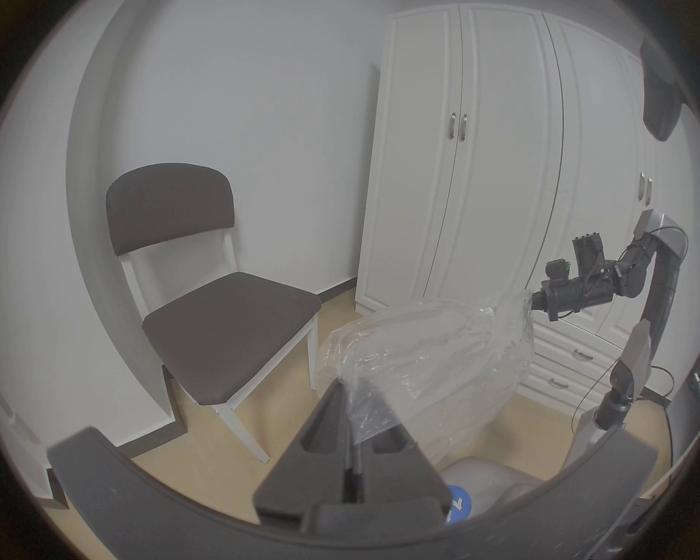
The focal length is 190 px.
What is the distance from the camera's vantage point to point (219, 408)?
26.0 centimetres

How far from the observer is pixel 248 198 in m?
0.676

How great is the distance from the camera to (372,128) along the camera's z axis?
102.4 cm

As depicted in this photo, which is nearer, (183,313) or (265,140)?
(183,313)

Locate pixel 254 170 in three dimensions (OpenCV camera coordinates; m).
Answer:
(-0.380, -0.433, 0.646)

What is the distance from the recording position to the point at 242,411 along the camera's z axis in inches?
22.20

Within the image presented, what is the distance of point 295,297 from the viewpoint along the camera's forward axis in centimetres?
52.0

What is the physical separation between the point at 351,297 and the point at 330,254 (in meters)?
0.385

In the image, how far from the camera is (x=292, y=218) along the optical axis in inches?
34.60

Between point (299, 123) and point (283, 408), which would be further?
point (299, 123)

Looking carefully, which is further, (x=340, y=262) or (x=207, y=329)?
(x=340, y=262)

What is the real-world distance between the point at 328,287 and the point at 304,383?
0.689 m

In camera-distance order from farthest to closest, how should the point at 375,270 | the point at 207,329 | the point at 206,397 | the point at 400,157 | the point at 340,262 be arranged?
the point at 340,262
the point at 375,270
the point at 400,157
the point at 207,329
the point at 206,397

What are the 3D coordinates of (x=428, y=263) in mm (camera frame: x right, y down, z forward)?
(351, -76, 820)

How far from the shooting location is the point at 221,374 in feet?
0.875

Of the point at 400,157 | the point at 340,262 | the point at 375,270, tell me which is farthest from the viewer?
the point at 340,262

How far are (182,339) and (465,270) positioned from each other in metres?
0.940

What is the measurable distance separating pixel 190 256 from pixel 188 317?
325 millimetres

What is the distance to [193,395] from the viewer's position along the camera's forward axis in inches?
8.99

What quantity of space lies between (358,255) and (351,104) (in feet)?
3.276

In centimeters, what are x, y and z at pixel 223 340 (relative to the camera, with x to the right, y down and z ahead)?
(-25.8, 12.4, 33.8)

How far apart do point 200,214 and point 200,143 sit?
0.277 meters

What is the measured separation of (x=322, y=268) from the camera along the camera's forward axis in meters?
1.185
